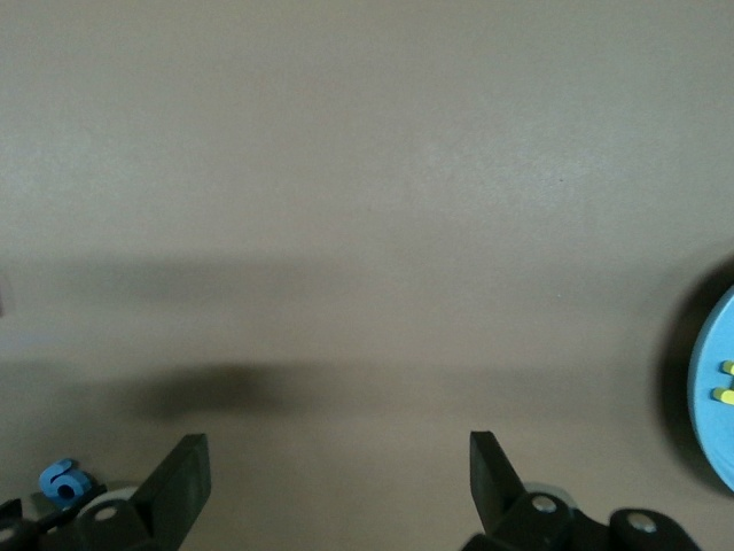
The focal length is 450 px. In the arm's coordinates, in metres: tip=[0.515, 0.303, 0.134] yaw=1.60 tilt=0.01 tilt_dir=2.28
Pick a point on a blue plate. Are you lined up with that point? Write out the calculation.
Blue plate: pixel (712, 416)
Where the gripper would land: (350, 343)
Error right in the image ≈ 0.252 m
Error up in the image ≈ -0.056 m
Image right, in the arm's axes = (cos(yaw), sin(yaw)) = (cos(1.60), sin(1.60)) = (-0.029, 1.000)
Image up, in the arm's axes = (-sin(yaw), cos(yaw)) = (-1.000, -0.029)
Move = error right × image right + error up × image up = 0.252 × (-0.029, 1.000) + (-0.056) × (-1.000, -0.029) = (0.049, 0.254) m
Goal = tip + move = (0.515, 0.303) + (0.049, 0.254) = (0.564, 0.557) m
Length of the move = √(0.049² + 0.254²) = 0.259 m
Lined up (within 0.02 m)? 0.259 ≥ 0.02, so no
